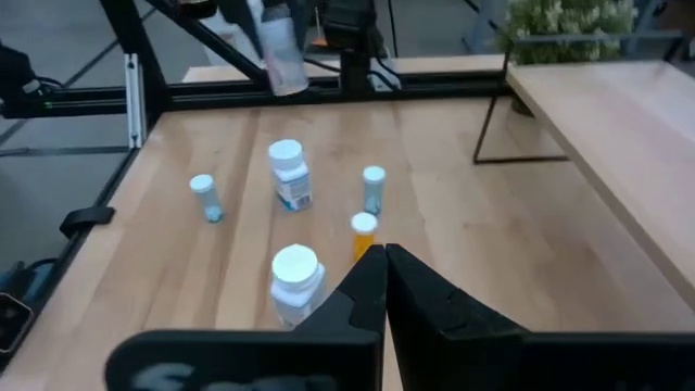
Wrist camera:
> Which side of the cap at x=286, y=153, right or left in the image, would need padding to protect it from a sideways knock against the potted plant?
right
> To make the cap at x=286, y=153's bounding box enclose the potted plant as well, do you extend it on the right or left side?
right
